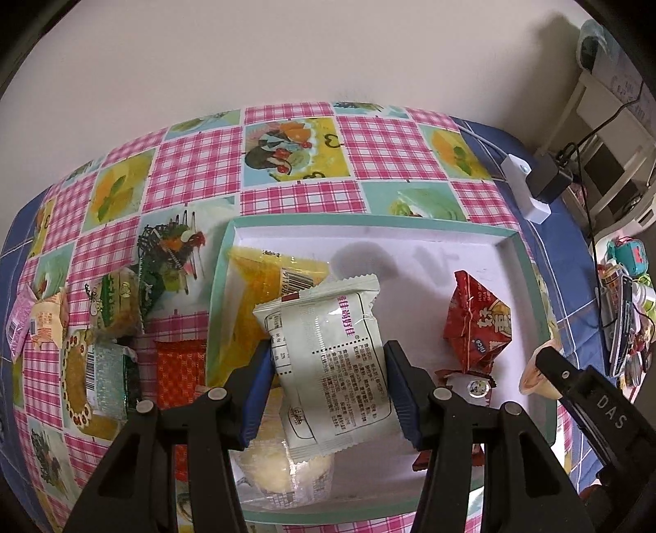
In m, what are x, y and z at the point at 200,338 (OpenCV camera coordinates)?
(-0.103, 0.046, 0.183)

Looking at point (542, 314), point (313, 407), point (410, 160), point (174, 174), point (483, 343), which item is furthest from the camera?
point (410, 160)

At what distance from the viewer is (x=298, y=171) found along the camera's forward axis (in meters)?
0.256

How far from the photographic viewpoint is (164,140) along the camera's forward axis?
0.265 m

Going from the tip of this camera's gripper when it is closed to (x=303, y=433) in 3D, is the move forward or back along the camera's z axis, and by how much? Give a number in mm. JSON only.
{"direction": "back", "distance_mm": 32}

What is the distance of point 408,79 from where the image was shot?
0.288m

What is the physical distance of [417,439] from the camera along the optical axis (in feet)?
0.201

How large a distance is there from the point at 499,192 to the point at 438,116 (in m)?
0.174

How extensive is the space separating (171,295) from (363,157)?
10.05 inches

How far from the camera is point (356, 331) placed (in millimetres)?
111

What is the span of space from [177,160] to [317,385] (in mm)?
313

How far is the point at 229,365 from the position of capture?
5.75 inches

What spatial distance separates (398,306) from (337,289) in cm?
10.1

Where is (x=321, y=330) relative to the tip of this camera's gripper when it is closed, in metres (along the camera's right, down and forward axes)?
(-0.002, -0.013, -0.020)

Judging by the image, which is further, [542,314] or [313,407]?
[542,314]

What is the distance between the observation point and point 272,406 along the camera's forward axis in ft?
0.381

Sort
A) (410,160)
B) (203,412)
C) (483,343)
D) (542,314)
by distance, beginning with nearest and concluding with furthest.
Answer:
(203,412) → (483,343) → (542,314) → (410,160)

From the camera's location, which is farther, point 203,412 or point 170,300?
point 170,300

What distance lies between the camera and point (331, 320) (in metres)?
0.112

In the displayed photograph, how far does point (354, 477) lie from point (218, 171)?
1.064ft

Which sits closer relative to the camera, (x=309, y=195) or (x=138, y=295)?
(x=138, y=295)

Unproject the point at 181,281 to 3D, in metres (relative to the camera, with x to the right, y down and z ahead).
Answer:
(-0.131, 0.000, 0.200)

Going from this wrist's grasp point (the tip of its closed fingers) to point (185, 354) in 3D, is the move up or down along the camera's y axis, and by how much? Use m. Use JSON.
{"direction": "down", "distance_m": 0.021}

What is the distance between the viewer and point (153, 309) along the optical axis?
18.8cm

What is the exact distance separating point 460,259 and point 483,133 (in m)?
0.334

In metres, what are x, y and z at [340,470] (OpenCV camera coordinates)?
(0.010, 0.140, 0.149)

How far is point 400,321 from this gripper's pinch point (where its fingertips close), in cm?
9.0
